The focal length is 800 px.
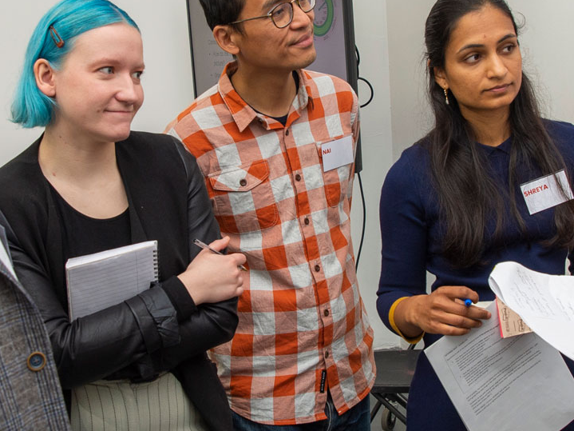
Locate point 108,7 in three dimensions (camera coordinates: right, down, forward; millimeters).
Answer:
(-351, -413, 1568)

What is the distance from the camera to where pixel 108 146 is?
1.60 m

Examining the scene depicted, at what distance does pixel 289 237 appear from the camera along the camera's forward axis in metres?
1.85

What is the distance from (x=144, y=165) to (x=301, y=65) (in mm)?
447

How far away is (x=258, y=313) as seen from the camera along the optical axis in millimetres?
1854

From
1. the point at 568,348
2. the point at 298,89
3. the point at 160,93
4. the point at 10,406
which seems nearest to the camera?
the point at 10,406

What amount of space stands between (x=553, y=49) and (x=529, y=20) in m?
0.15

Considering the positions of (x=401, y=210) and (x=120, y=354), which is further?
(x=401, y=210)

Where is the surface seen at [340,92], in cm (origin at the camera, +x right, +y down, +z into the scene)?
(14, -32, 204)

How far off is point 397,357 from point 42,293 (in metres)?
2.16

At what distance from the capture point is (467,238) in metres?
1.64

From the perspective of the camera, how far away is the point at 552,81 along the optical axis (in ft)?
8.31

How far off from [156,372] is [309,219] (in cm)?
54

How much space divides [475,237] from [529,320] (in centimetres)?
36

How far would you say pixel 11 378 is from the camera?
104 cm

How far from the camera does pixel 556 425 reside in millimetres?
1621

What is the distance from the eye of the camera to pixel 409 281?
1.76m

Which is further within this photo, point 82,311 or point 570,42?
point 570,42

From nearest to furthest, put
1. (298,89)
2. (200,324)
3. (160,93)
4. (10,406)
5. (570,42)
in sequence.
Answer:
1. (10,406)
2. (200,324)
3. (298,89)
4. (570,42)
5. (160,93)

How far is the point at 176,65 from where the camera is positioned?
12.5 ft

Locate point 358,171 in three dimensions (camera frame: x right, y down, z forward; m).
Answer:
(0.34, -0.21, 3.70)

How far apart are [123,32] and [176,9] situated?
2286 mm

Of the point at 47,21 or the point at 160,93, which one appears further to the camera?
the point at 160,93
